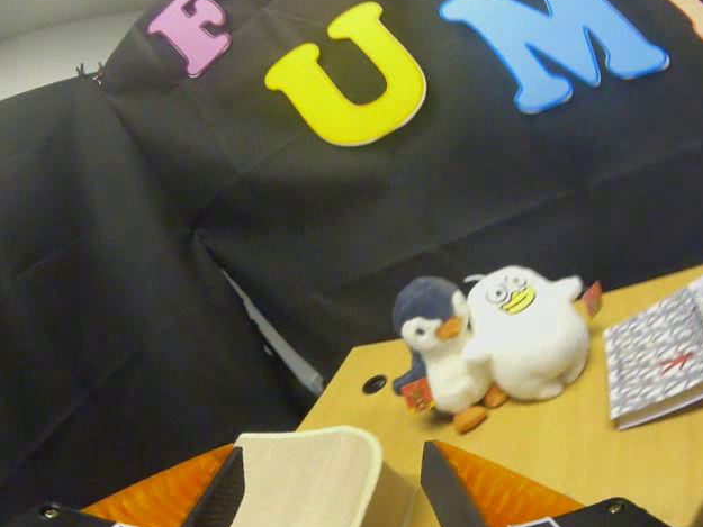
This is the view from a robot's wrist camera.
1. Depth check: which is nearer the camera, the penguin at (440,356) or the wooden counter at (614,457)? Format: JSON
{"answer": "wooden counter"}
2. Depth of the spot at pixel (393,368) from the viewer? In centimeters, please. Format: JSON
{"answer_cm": 74.0}
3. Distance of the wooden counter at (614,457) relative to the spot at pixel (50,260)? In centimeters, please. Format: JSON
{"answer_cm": 123.4}
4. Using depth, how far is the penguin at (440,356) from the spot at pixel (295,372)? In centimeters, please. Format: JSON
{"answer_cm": 77.0}
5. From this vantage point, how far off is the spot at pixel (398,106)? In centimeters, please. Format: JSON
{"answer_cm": 65.0}
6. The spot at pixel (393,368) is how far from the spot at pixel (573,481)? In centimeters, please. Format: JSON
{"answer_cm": 48.5}
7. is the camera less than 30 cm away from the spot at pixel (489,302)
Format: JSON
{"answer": false}
